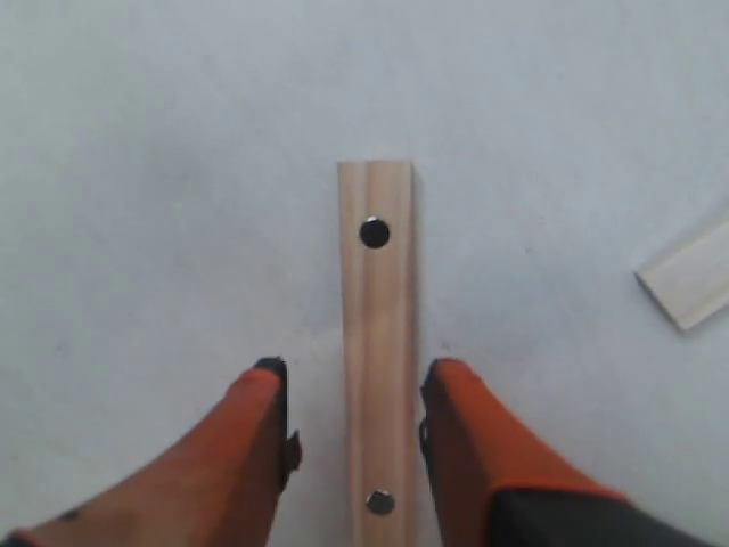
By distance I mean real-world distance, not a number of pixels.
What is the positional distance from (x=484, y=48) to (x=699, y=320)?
0.090 metres

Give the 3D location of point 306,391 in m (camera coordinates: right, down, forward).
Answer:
(-0.016, 0.040, 0.158)

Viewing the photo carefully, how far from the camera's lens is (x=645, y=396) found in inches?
6.06

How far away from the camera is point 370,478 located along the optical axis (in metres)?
0.150

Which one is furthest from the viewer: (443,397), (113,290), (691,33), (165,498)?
(113,290)

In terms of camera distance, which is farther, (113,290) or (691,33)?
(113,290)

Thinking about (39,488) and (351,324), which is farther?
(39,488)

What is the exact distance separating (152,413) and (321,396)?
0.049 meters

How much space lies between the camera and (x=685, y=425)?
15.5 centimetres

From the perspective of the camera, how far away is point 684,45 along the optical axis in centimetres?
13.5

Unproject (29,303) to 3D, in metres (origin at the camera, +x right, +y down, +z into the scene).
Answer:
(-0.092, 0.015, 0.156)

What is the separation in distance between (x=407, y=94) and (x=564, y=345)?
7.9 centimetres

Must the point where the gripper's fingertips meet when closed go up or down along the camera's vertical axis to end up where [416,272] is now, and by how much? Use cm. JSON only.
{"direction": "up", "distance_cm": 2.6}

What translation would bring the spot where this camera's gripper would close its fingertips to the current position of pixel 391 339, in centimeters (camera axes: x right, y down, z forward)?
(0.8, -0.9, 2.2)

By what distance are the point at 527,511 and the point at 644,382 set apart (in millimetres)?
103

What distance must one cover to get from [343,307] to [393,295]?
1.4cm

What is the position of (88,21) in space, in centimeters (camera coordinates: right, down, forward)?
(-6.8, -5.7, 14.1)

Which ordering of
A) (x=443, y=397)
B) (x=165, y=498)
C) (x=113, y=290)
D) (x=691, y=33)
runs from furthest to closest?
(x=113, y=290) → (x=691, y=33) → (x=443, y=397) → (x=165, y=498)

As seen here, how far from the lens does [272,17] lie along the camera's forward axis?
5.45 inches

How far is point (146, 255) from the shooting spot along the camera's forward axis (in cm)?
15.2

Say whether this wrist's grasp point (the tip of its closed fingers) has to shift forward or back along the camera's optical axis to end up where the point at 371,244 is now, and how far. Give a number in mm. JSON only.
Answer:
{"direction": "forward", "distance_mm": 18}

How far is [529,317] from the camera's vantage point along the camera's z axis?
0.151 meters

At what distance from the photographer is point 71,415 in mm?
163

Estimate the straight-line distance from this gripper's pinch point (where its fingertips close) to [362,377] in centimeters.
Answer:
2.4

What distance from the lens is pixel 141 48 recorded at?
141 millimetres

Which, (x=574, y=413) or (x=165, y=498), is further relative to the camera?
(x=574, y=413)
